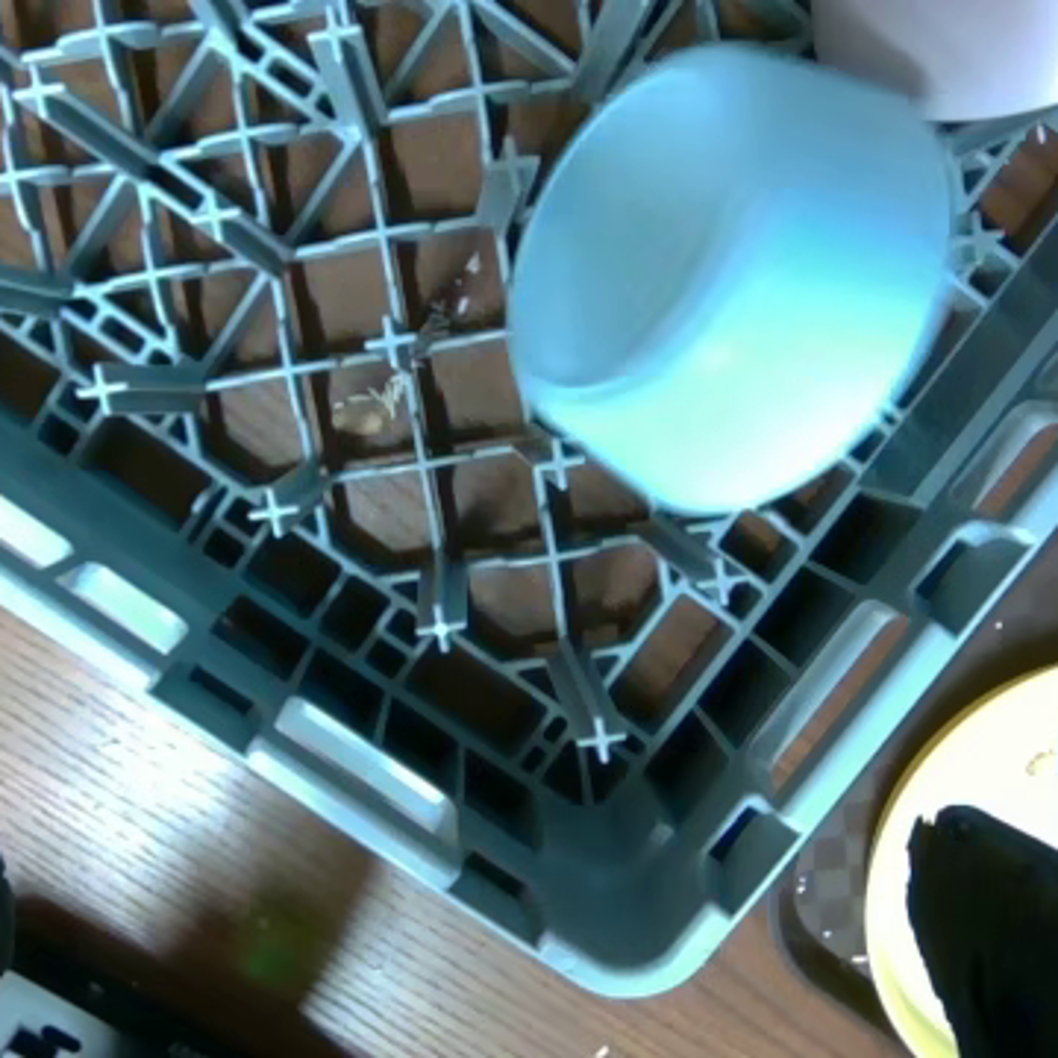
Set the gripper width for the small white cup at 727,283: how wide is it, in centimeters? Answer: 10.9 cm.
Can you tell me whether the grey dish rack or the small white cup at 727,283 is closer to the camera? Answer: The small white cup.
